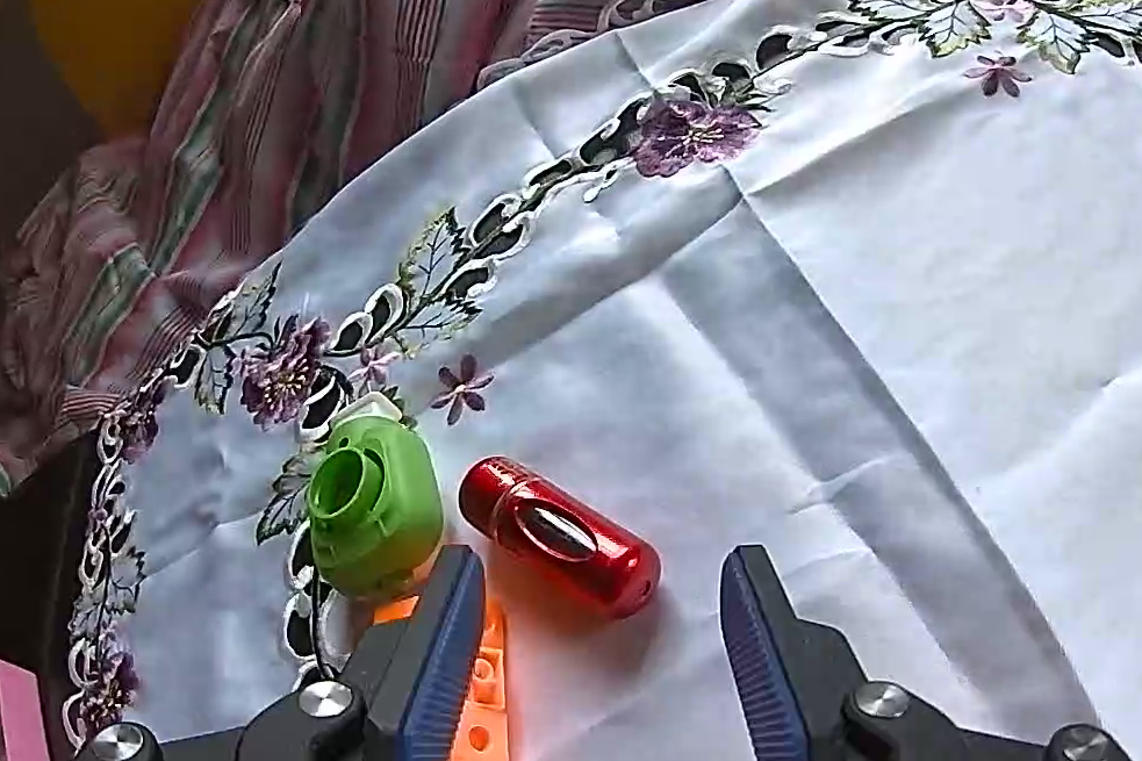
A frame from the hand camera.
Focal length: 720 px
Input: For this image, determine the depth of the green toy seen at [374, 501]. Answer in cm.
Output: 22.2 centimeters
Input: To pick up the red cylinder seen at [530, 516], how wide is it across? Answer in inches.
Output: 0.9 inches
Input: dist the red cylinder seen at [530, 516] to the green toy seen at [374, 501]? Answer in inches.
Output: 2.1 inches
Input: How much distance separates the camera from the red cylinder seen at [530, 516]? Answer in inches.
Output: 8.2 inches
